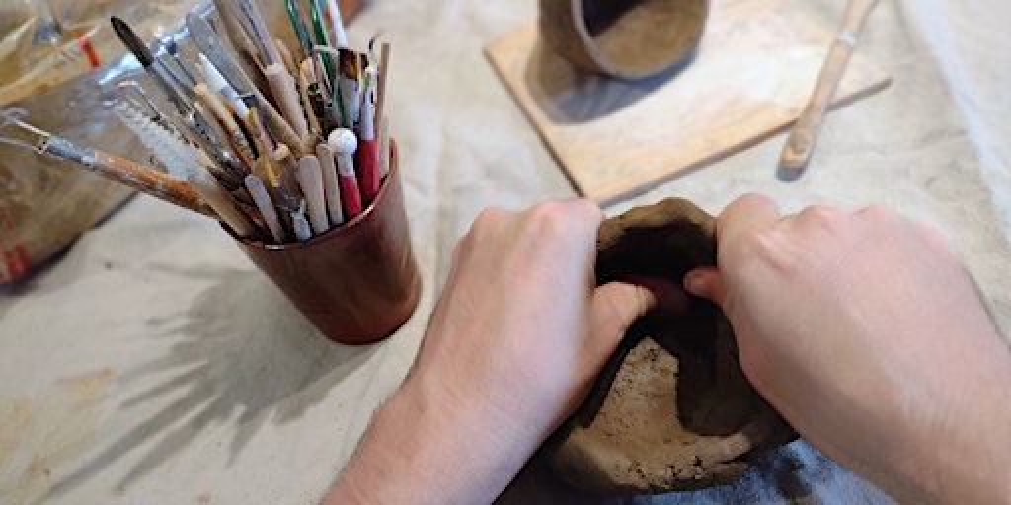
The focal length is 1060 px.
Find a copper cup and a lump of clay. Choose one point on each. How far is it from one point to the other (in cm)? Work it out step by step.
Copper cup: pixel (350, 271), depth ≈ 61.4 cm
Lump of clay: pixel (664, 377), depth ≈ 60.4 cm
Gap across the image ≈ 19.0 cm
Depth gap = 61.4 − 60.4 = 1.0 cm
Straight-line distance = √(gap across the image² + depth gap²) = √(19.0² + 1.0²) = 19.0 cm
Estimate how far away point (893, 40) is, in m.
0.832
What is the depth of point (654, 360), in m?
0.610
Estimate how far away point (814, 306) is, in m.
0.507
